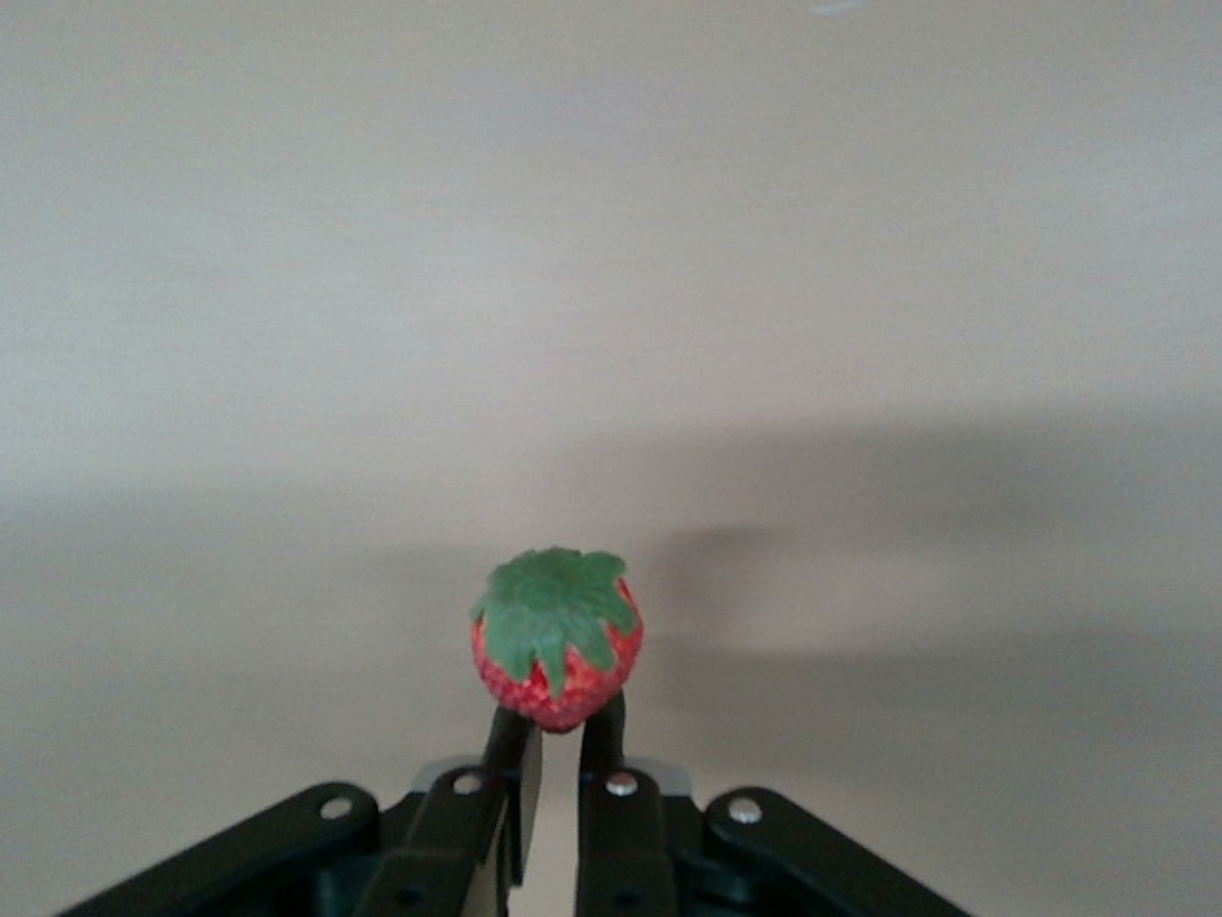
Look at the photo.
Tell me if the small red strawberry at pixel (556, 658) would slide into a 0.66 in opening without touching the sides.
no

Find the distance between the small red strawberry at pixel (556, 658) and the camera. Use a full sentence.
The small red strawberry at pixel (556, 658) is at a depth of 12.9 cm.

